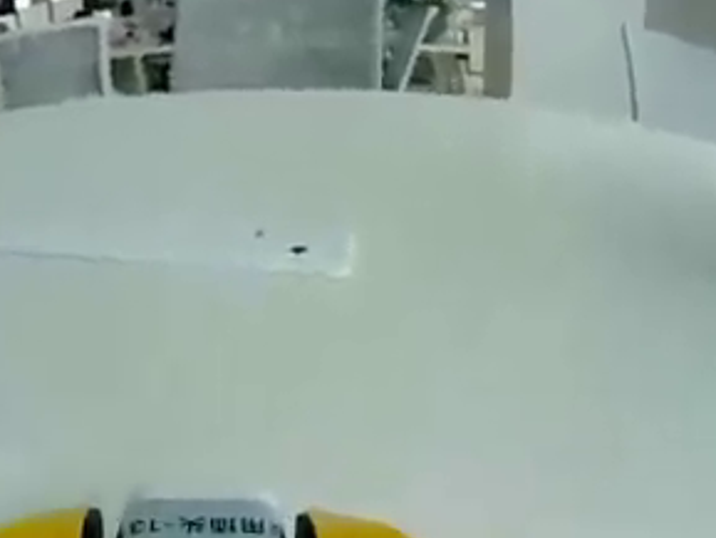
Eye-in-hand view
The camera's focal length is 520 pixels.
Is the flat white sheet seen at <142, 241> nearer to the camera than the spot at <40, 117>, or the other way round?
Pretty sure it's the flat white sheet seen at <142, 241>.

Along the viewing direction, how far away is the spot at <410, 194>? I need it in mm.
379 millimetres or so.

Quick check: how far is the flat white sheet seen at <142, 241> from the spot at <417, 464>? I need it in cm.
I get 21.5 centimetres.

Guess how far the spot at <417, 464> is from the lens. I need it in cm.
I'd estimate 16.3 centimetres.

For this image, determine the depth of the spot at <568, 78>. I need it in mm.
Estimated at 2484 millimetres.

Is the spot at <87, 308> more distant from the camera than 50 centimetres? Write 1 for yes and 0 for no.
0

